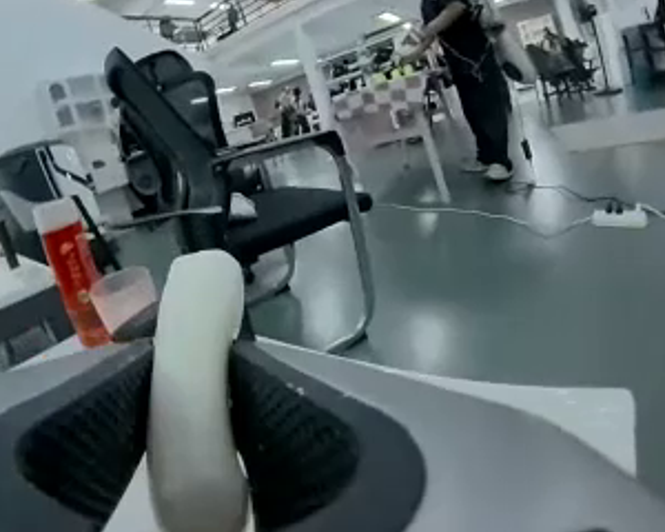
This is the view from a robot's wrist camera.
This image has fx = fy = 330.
Distance from camera: which is greater, the spot at column 76, row 256 or the spot at column 389, row 282?

the spot at column 389, row 282

Distance from camera: which is greater, the spot at column 182, row 85 or the spot at column 54, row 269?

the spot at column 182, row 85

Distance from camera: which is greater, the spot at column 76, row 267 or the spot at column 413, row 302?

the spot at column 413, row 302

How far would I have to move to get from the spot at column 76, row 267 to the spot at column 389, row 282 in a straight line (cm)? Roughly is fine. Say it as you would aloud.

one hundred twenty-six centimetres

Depth reading at the spot at column 251, row 302 (cm)? Roughly is fine. Say it as you would aloud.

one hundred forty centimetres

For the log: distance between the spot at column 182, row 85 and the spot at column 251, row 302 (cm)? Roughly is fine. Say it as you would aloud.

ninety-seven centimetres

